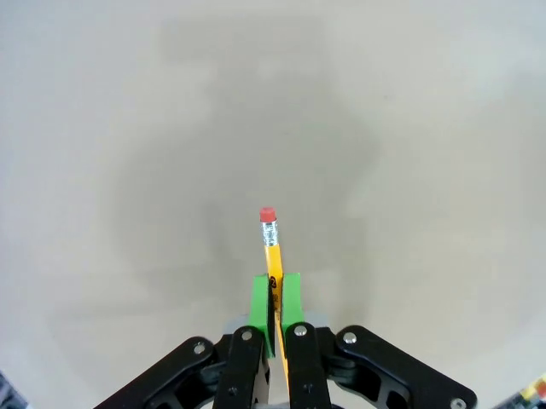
Query: distance from camera to the spot at x=38, y=193? Answer in a sentence.
Result: The depth is 15.3 cm.
Query: I'm wondering how far the spot at x=509, y=369 is from the spot at x=397, y=45. Answer in a sentence.
Result: That's roughly 38.8 cm.
Query: I'm wondering how far the spot at x=38, y=193 is from the spot at x=270, y=221. Tell me briefly.
Result: 14.6 cm or so.
